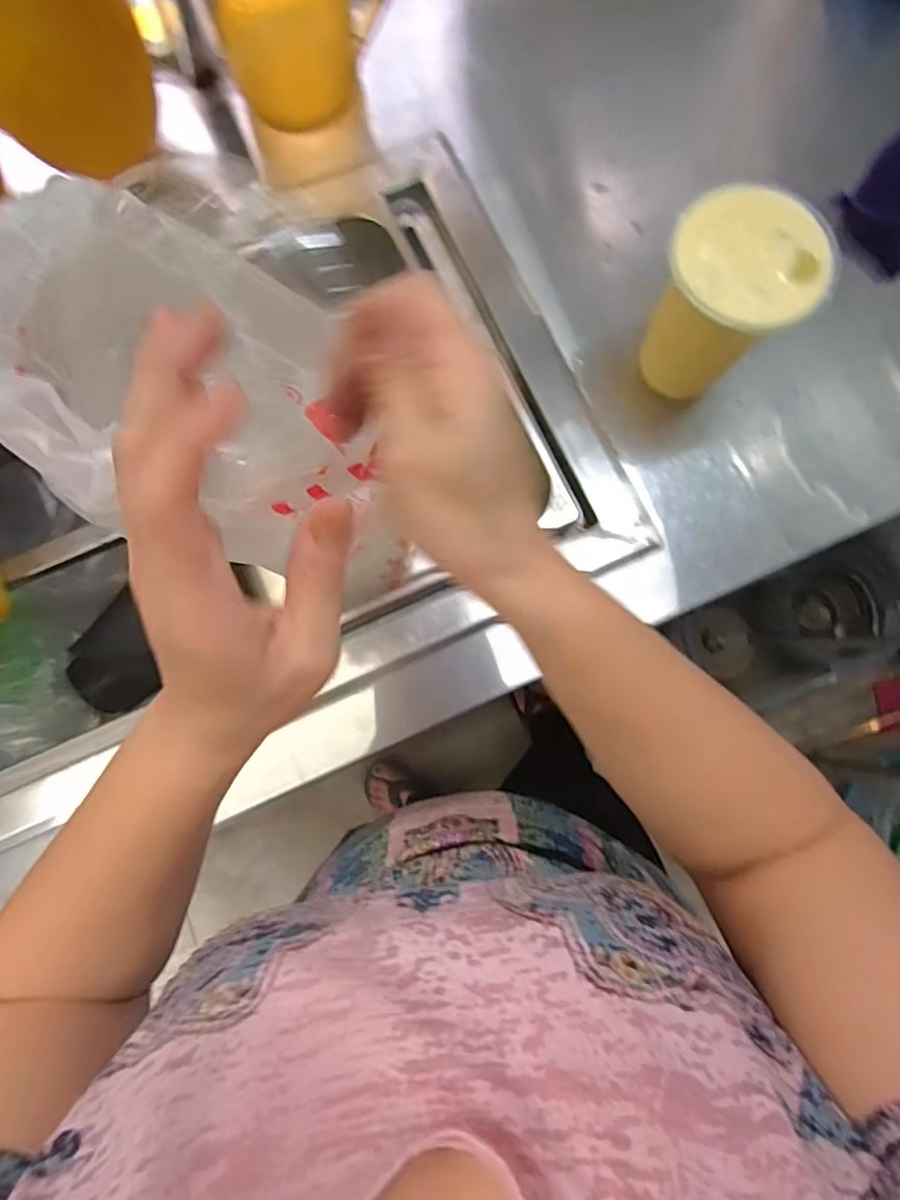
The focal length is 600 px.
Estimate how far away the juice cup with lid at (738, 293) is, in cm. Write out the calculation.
Endpoints: (639, 373), (830, 230)
True size ≈ 18.5 cm
Apparent size = √((830 − 639)² + (373 − 230)²) = 239 px
Distance from the camera = focal length × true size / apparent size = 600 × 18.5 / 239 = 46.4 cm
